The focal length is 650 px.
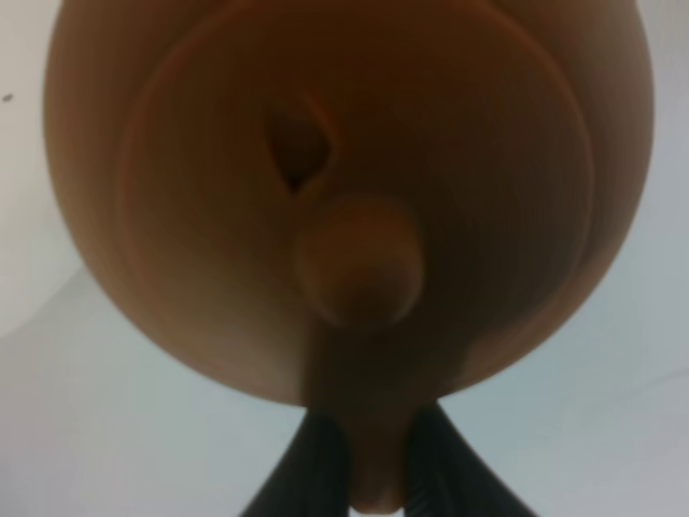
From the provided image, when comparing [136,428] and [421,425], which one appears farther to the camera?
[136,428]

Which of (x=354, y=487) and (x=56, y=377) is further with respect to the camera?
(x=56, y=377)

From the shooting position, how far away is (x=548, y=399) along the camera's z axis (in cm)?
23.8

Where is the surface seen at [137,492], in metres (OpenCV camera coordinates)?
(-0.088, 0.099, 0.283)

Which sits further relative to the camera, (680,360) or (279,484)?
(680,360)

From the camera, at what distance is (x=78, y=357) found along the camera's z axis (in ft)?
0.87

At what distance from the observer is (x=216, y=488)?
0.27 meters

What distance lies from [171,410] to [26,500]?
98 mm

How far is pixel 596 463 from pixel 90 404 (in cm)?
20.2

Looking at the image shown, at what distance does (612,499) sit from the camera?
24.3cm

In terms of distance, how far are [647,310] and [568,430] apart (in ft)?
0.18

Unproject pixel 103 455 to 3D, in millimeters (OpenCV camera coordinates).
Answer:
(-102, 82, 281)

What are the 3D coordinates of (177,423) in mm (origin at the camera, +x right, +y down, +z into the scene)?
(-67, 66, 266)

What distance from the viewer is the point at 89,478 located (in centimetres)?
28.8

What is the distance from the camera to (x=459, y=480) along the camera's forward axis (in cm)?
8.6

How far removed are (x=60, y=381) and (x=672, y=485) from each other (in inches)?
9.42

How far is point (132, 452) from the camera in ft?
0.91

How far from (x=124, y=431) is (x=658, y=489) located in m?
0.21

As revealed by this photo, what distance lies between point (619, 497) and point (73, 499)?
0.23 meters

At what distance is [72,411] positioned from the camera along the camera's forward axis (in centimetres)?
27.7

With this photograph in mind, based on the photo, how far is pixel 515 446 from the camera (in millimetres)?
250
